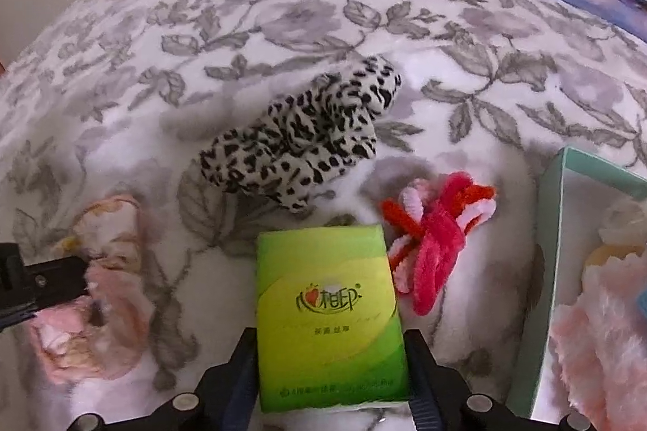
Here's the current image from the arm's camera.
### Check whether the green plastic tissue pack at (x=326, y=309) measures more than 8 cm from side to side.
No.

